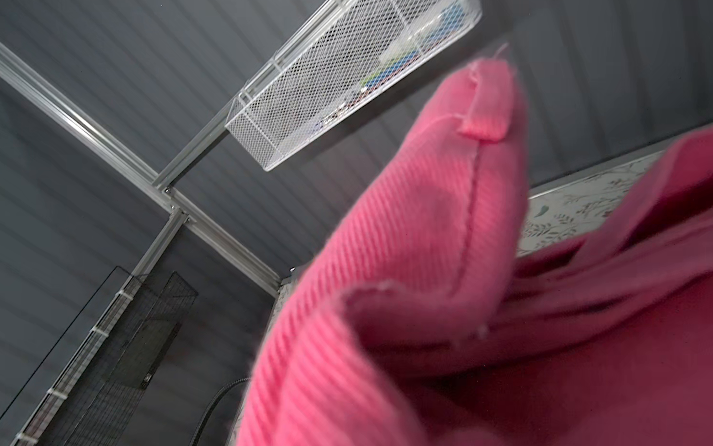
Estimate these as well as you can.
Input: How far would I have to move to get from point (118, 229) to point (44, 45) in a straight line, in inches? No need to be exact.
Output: About 16 in
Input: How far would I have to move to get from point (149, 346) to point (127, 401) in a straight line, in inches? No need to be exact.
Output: About 5 in
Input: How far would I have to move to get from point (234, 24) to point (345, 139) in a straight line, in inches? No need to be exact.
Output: About 11 in
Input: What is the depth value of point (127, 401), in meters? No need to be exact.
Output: About 0.63 m
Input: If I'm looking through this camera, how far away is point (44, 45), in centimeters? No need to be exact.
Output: About 64 cm
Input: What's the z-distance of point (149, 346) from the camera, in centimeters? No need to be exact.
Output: About 63 cm
